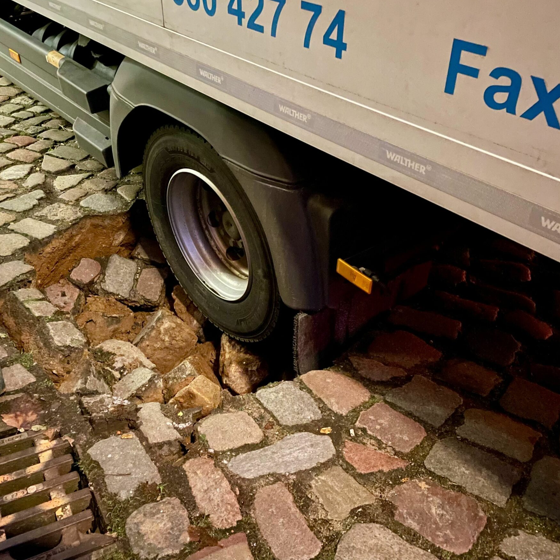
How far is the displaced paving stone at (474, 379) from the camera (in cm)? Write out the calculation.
Edge pixels: (445, 363), (499, 383)
Physical size: about 25.8 cm
Size in the image = sqrt((499 - 445)^2 + (383 - 363)^2) = 58 px
Focal length: about 590 px
Distance from the camera = focal length * physical size / size in the image = 590 * 25.8 / 58 = 262.4 cm
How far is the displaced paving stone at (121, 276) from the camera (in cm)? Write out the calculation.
Edge pixels: (129, 259), (115, 297)
Physical size: about 25.9 cm
Size in the image = sqrt((129 - 115)^2 + (297 - 259)^2) = 40 px
Distance from the camera = focal length * physical size / size in the image = 590 * 25.9 / 40 = 382.0 cm
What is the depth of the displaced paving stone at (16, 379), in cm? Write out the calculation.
Edge pixels: (4, 388), (35, 378)
Physical size: about 14.6 cm
Size in the image = sqrt((35 - 4)^2 + (388 - 378)^2) = 33 px
Distance from the camera = focal length * physical size / size in the image = 590 * 14.6 / 33 = 261.0 cm
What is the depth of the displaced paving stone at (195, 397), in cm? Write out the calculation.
Edge pixels: (168, 403), (221, 388)
Physical size: about 24.8 cm
Size in the image = sqrt((221 - 168)^2 + (403 - 388)^2) = 55 px
Distance from the camera = focal length * physical size / size in the image = 590 * 24.8 / 55 = 266.0 cm
